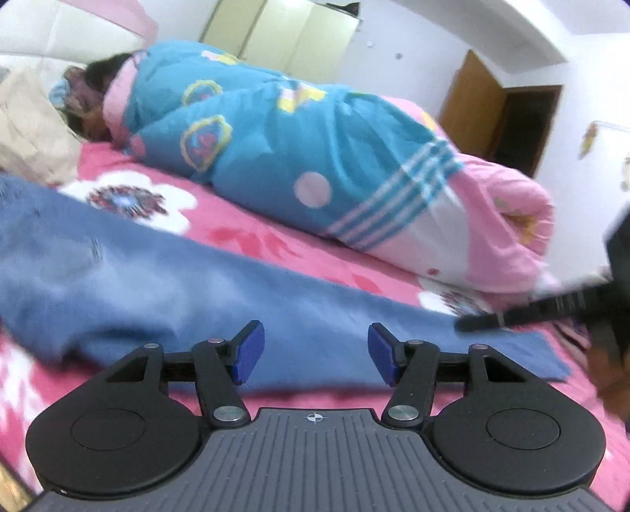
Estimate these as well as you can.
Input: Point column 162, row 94 and point column 294, row 322: distance? I need it in mm. Tell me briefly.
Output: I get 612 mm.
Input: Measure how far point column 106, row 194 and point column 66, row 225 are from each other. I need it in mm. Tell me briefly.
Output: I'd say 171 mm.
Input: From where this photo was taken, how far away is point column 294, row 322? I need it in mm. Tell me briefly.
Output: About 257 mm.
Input: depth of point column 106, row 194
I need it in mm. Tell me briefly.
Output: 354 mm or so.
Input: Determine whether point column 351, row 431 is positioned farther from the camera than point column 473, row 80.
Output: No
Input: what is distance between point column 443, row 85 and point column 473, row 80
I need it in mm. Tell me briefly.
Output: Around 320 mm.
